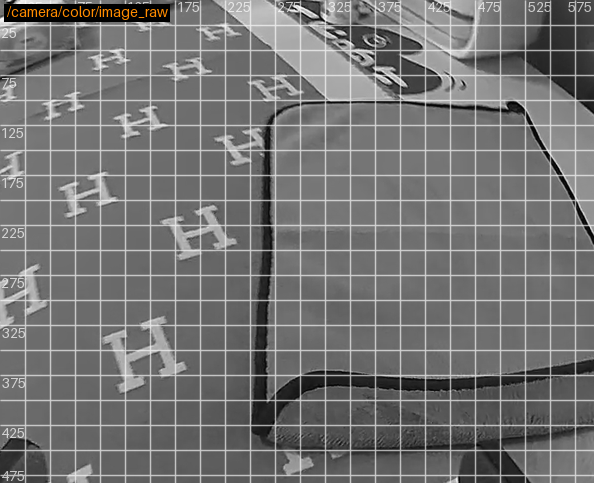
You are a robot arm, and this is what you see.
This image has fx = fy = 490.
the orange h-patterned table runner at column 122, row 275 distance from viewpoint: 34.6 cm
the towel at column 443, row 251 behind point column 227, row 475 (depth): 11.1 cm
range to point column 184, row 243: 36.7 cm
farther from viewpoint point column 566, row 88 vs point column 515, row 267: point column 566, row 88
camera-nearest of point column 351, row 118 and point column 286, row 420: point column 286, row 420
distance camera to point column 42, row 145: 45.5 cm
